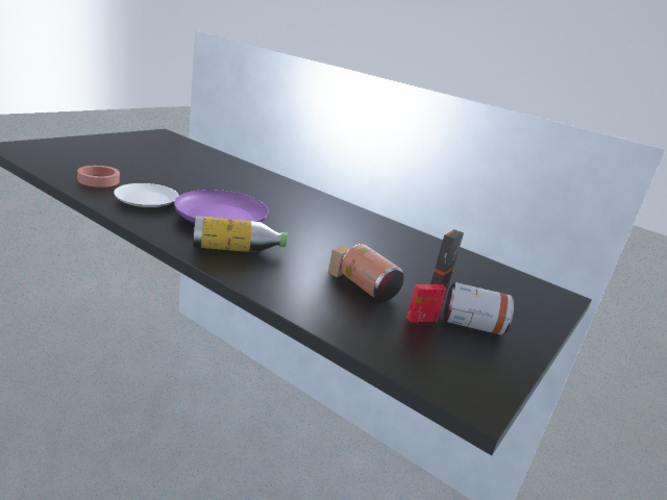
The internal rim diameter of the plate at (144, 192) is 14.2 cm.
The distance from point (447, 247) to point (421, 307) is 11.8 cm.
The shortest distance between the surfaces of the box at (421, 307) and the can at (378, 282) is 5.6 cm.
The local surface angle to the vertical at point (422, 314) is 0°.
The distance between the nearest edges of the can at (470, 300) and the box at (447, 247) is 0.8 cm.
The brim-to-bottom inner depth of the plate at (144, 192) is 1.4 cm.
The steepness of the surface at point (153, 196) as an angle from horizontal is 2°.
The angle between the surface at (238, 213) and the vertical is 89°.
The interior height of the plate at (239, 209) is 2.6 cm.
